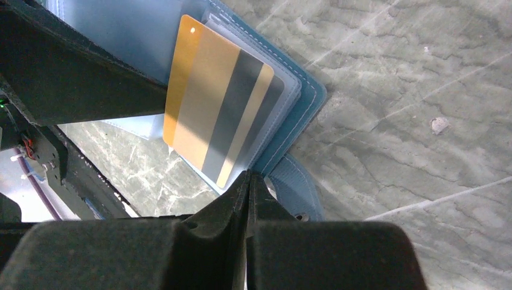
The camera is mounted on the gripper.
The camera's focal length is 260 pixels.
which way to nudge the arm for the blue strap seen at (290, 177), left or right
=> I'd say right.
